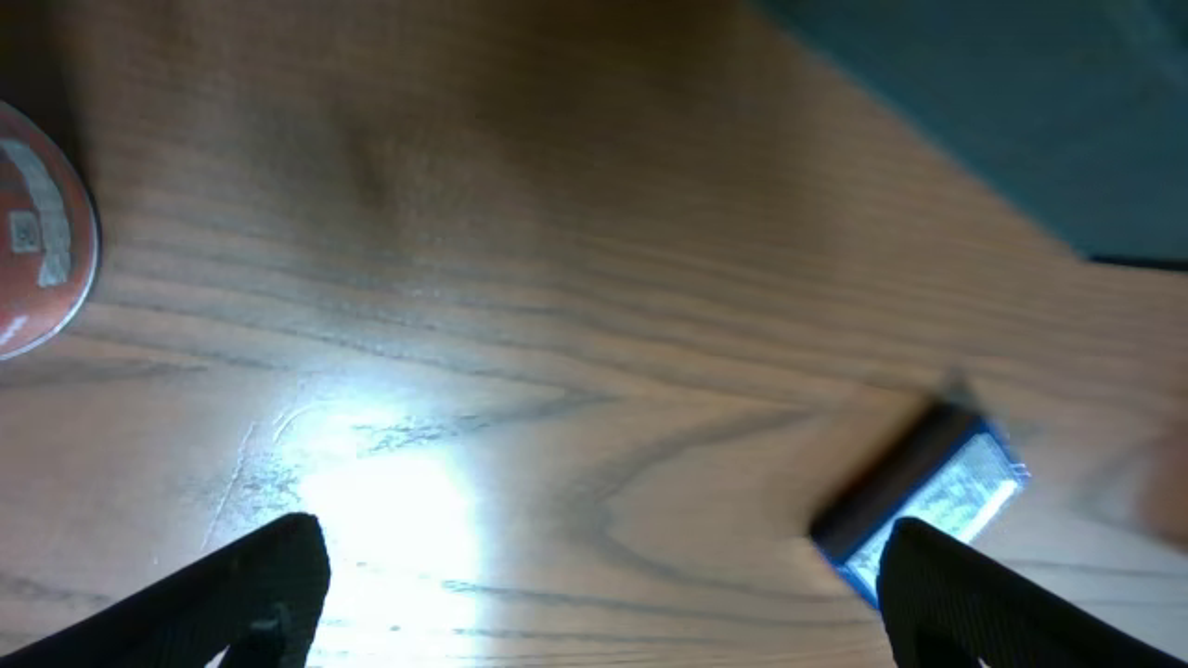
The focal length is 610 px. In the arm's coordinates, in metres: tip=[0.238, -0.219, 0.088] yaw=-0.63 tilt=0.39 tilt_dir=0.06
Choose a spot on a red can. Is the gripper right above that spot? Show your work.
Red can: at (47, 212)
Spot straight below the gripper: (498, 381)
Gap right in the image ≈ -0.100 m
Gap up in the image ≈ 0.051 m
Image right, in the arm's axes = (cos(yaw), sin(yaw)) = (cos(-0.63), sin(-0.63)) = (0.808, -0.589)
Image up, in the arm's axes = (-sin(yaw), cos(yaw)) = (0.589, 0.808)
Move = gap right * image right + gap up * image up = -0.100 * (0.808, -0.589) + 0.051 * (0.589, 0.808) = (-0.051, 0.100) m
New position = tip + move = (0.238, -0.219) + (-0.051, 0.100) = (0.187, -0.119) m
Distance to move = sqrt((-0.051)^2 + 0.100^2) = 0.112 m
Lined up (within 0.02 m)? 0.112 >= 0.02, so no
